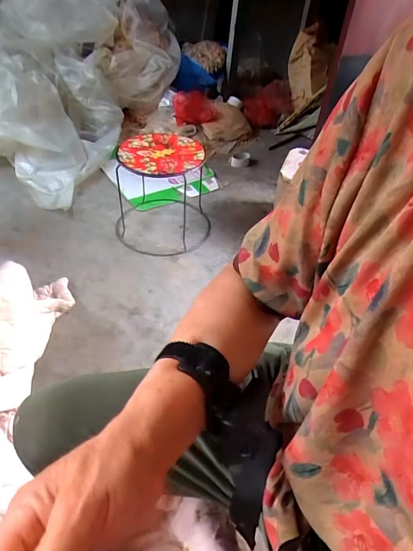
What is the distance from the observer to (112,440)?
0.225 meters

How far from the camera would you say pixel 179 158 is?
1.174 meters

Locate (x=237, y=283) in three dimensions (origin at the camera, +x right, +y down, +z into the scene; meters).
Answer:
(0.030, 0.008, 0.351)

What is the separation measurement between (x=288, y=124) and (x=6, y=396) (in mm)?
1954

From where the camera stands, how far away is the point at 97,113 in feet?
5.764

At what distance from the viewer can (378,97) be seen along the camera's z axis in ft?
0.677

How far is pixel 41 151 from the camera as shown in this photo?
1.545 meters

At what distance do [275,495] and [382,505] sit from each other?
128 millimetres

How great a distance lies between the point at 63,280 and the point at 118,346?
0.995 feet

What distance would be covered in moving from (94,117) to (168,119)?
37.8 cm

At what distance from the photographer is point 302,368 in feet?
0.941

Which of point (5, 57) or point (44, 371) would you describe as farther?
point (5, 57)

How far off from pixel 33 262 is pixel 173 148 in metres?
0.585

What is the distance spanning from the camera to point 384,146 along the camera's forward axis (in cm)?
19.9

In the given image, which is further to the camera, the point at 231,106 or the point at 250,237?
the point at 231,106

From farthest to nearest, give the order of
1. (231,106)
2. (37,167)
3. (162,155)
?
(231,106) → (37,167) → (162,155)

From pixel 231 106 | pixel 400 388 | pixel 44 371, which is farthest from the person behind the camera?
pixel 231 106

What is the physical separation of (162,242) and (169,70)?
117.4cm

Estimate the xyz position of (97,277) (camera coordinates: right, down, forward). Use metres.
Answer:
(-0.346, 0.006, 1.160)

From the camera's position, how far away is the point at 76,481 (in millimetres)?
199

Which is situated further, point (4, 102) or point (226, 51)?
point (226, 51)

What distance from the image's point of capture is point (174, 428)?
258 mm

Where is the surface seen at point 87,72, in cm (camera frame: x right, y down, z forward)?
(-53.6, -91.6, 164.6)
